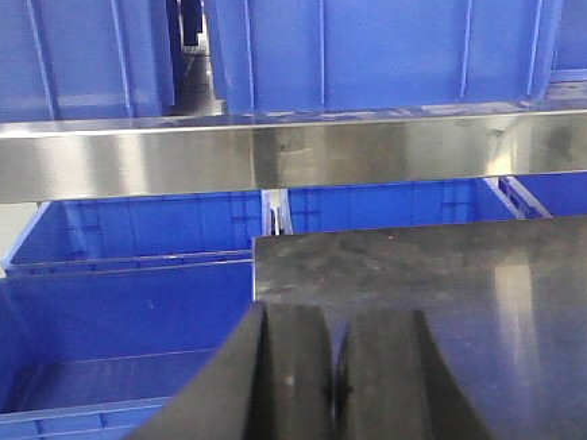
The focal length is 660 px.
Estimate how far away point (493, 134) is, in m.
0.581
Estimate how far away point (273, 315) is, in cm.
11.2
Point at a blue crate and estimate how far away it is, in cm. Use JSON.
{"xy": [336, 12], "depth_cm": 61.0}
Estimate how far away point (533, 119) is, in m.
0.581
